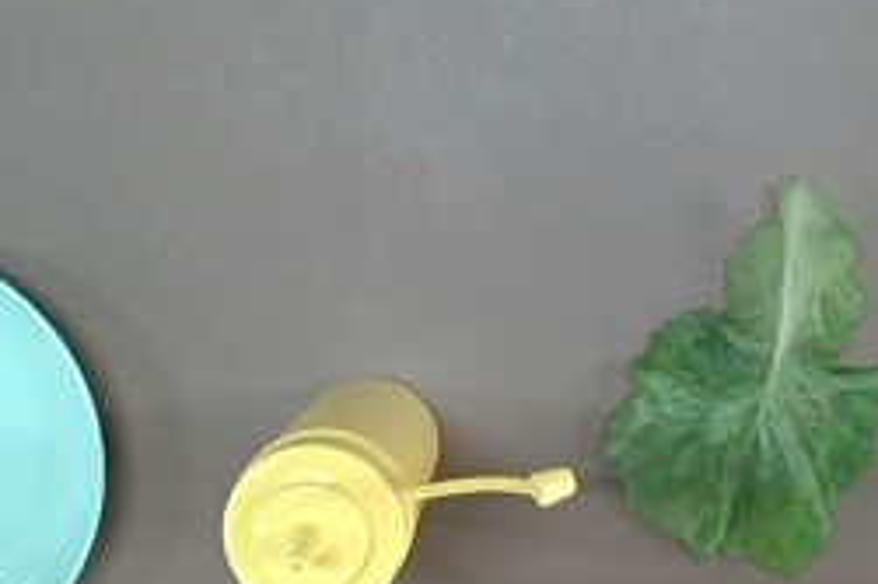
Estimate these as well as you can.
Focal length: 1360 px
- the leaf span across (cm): 13.8
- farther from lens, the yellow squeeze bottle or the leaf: leaf
